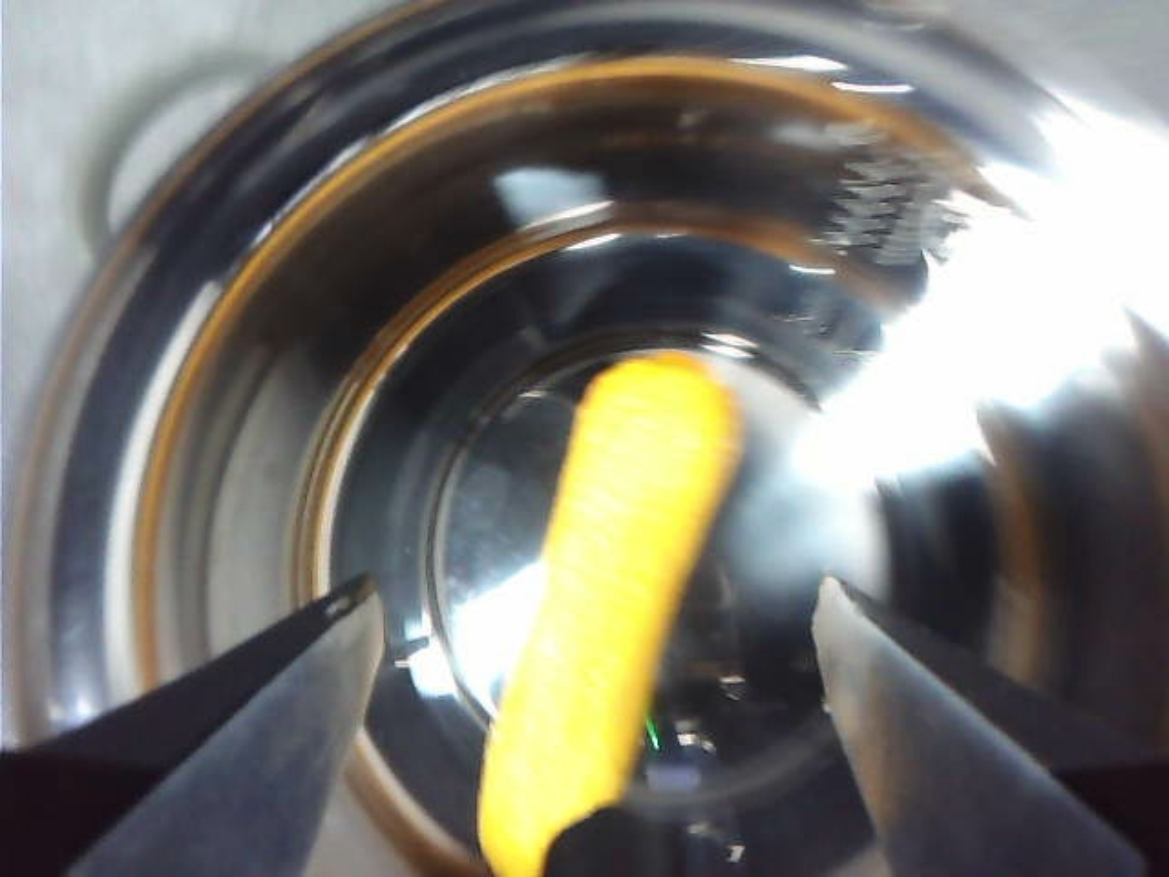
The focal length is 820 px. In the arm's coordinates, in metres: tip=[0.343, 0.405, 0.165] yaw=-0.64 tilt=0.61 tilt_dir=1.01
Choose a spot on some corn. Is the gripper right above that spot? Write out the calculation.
Corn: at (612, 605)
Spot straight below the gripper: (609, 606)
Gap right in the image ≈ 0.001 m
Gap up in the image ≈ 0.001 m
Image right, in the arm's axes = (cos(yaw), sin(yaw)) = (cos(-0.64), sin(-0.64)) = (0.802, -0.597)
Image up, in the arm's axes = (-sin(yaw), cos(yaw)) = (0.597, 0.802)
Move = gap right · image right + gap up · image up = 0.001 · (0.802, -0.597) + 0.001 · (0.597, 0.802) = (0.001, 0.000) m
Target = tip + move = (0.343, 0.405) + (0.001, 0.000) = (0.344, 0.405) m
Distance to move = √(0.001² + 0.000²) = 0.001 m
Lined up (within 0.02 m)? 0.001 < 0.02, so yes
